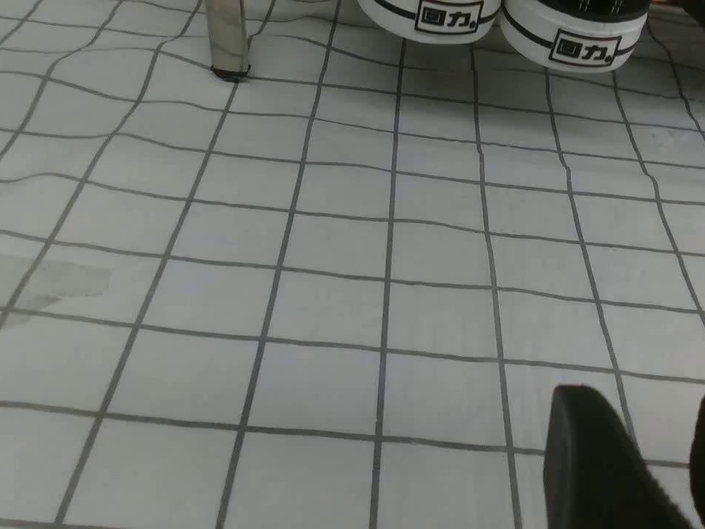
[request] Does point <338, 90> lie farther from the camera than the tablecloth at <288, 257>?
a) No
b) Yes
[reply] b
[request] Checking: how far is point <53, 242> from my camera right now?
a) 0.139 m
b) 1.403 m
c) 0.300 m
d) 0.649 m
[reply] c
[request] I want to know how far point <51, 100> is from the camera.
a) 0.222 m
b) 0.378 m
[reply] b
